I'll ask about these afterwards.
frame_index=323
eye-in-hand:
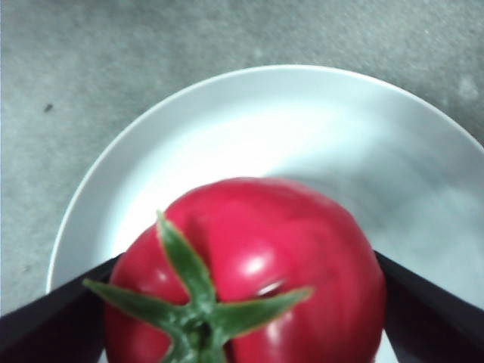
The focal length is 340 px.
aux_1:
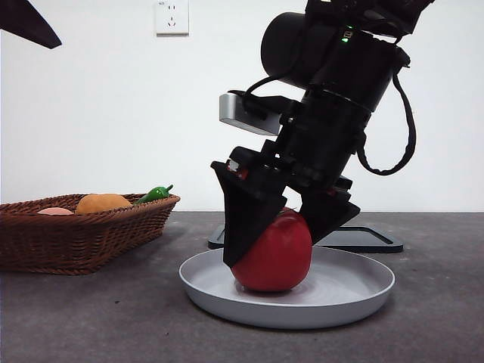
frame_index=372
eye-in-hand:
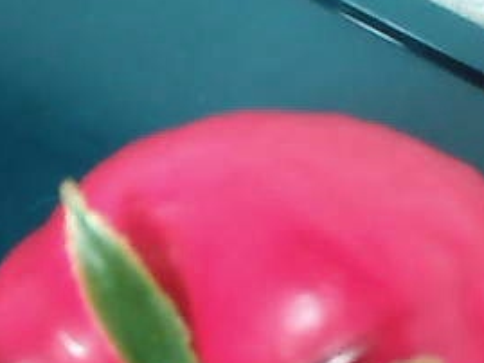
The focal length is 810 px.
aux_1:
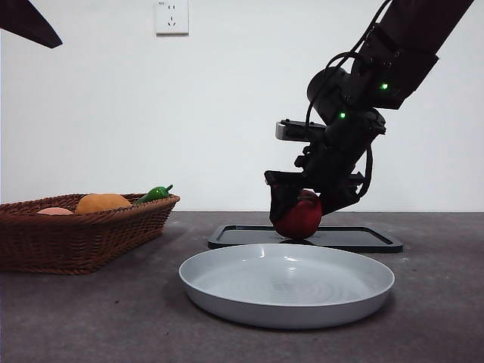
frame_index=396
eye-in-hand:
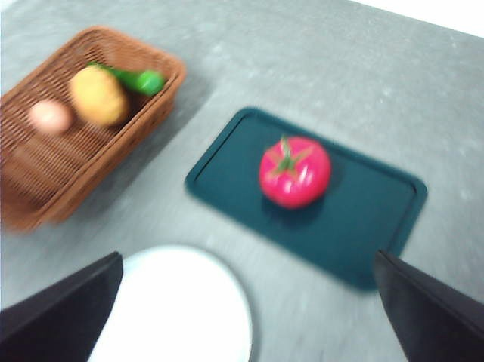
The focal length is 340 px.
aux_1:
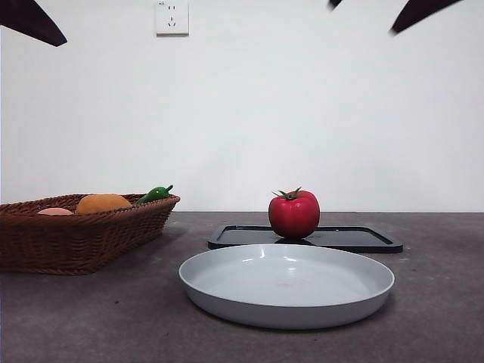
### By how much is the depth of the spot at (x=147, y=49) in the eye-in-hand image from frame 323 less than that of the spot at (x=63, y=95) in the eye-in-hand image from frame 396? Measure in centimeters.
33.7 cm

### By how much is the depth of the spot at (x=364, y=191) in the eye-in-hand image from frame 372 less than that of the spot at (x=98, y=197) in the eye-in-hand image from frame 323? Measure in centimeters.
6.8 cm

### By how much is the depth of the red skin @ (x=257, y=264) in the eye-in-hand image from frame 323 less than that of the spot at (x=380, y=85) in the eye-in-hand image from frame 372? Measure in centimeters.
8.8 cm

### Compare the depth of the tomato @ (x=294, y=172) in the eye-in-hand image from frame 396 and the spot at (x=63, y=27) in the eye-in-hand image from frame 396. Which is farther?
the spot at (x=63, y=27) in the eye-in-hand image from frame 396

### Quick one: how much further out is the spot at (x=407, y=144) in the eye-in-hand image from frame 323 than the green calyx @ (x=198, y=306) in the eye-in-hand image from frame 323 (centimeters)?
approximately 6.1 cm

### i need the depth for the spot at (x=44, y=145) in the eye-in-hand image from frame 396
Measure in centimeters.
approximately 47.9 cm

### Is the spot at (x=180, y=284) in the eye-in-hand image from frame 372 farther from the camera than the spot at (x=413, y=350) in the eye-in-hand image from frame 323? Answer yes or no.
no

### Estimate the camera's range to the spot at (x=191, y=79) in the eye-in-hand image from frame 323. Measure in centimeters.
approximately 15.7 cm

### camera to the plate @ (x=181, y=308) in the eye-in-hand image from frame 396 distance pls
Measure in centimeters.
approximately 36.7 cm

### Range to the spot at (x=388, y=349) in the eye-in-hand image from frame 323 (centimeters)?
approximately 13.3 cm

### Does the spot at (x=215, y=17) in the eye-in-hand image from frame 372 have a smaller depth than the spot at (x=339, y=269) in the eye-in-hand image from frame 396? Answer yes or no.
yes

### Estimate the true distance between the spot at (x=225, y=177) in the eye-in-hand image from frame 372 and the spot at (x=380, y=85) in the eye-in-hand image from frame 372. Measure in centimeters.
approximately 8.7 cm

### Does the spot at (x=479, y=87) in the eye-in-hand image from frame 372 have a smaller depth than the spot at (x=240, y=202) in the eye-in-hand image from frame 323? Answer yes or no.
no

